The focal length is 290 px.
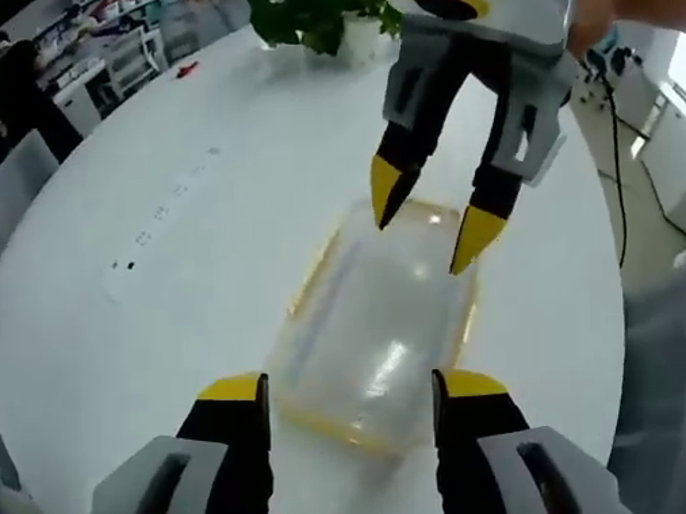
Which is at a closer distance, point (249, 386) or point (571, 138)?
point (249, 386)

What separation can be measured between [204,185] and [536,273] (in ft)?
1.367

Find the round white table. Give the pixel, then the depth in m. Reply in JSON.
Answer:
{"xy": [183, 252], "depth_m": 0.293}

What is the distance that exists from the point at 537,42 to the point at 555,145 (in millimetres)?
47

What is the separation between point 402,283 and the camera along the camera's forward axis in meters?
0.263

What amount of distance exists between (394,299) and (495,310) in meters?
0.099

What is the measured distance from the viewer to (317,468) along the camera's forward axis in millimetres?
184

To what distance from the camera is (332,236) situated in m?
0.294

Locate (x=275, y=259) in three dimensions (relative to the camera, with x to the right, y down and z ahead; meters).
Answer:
(-0.068, 0.002, 0.283)

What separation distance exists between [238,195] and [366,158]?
6.54 inches

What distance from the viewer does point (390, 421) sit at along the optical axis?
0.663ft

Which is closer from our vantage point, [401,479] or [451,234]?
[401,479]

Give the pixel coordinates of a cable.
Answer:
(619,184)

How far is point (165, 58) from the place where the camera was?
4.760 feet

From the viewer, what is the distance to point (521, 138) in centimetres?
10.4

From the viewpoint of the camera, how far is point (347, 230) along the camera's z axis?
0.971ft

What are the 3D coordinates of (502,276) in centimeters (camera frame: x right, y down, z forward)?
(16.1, 2.2, 25.8)

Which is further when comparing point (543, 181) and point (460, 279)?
point (543, 181)

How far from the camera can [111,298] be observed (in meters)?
0.266
